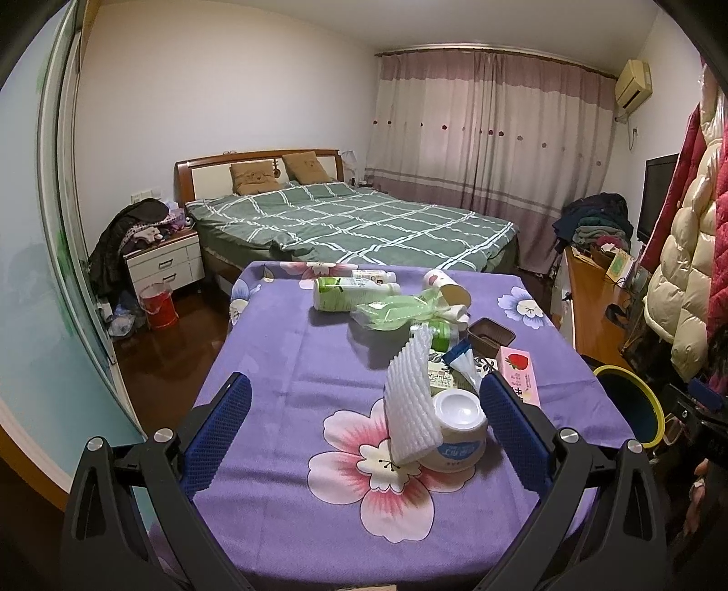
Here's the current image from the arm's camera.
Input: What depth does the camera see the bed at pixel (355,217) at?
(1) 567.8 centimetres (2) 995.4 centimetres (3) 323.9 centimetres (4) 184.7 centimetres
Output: 4
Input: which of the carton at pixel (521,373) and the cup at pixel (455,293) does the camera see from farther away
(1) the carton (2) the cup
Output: 2
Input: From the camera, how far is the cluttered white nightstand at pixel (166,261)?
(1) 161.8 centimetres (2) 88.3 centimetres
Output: 1
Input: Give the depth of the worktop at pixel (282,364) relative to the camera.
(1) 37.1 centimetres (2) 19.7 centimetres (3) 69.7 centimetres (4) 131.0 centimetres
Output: 1
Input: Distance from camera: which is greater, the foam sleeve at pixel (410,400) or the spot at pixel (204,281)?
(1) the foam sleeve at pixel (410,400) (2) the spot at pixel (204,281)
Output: 2
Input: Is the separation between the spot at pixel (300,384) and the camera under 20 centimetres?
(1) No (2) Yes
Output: 1
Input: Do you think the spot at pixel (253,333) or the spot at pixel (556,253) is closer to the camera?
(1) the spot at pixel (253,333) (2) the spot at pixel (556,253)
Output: 1
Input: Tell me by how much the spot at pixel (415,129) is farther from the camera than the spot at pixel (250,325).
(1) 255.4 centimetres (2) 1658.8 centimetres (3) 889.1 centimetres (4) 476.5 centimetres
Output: 1
